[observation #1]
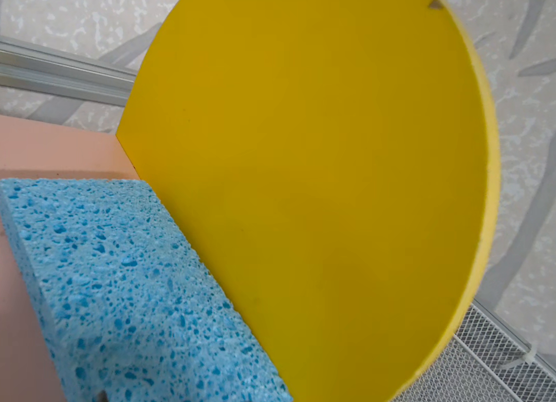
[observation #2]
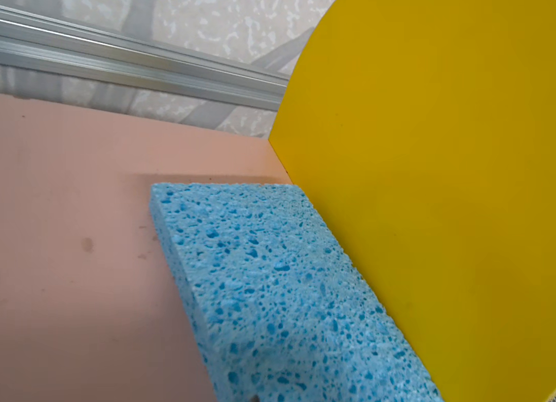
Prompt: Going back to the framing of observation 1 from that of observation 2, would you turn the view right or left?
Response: Right

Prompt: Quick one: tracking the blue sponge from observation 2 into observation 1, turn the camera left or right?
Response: Left

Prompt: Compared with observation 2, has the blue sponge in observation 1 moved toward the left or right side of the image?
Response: Left

